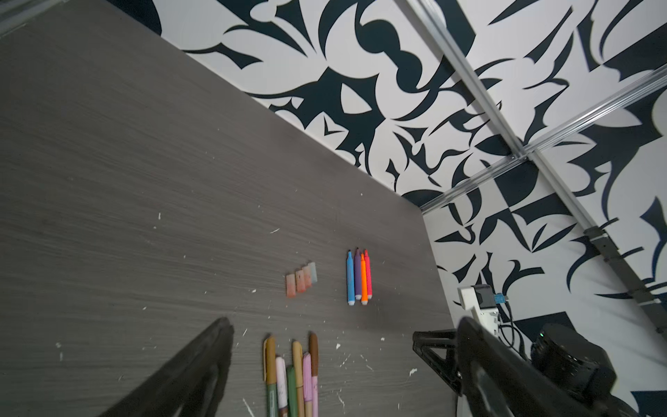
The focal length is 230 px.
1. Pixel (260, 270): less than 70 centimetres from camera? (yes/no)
Yes.
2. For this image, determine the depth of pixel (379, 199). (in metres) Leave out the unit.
0.83
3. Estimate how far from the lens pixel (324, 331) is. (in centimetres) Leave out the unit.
44
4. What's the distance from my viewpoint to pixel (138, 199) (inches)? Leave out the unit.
13
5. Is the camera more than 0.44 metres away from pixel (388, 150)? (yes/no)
Yes.
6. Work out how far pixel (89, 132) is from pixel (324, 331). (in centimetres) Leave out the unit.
48
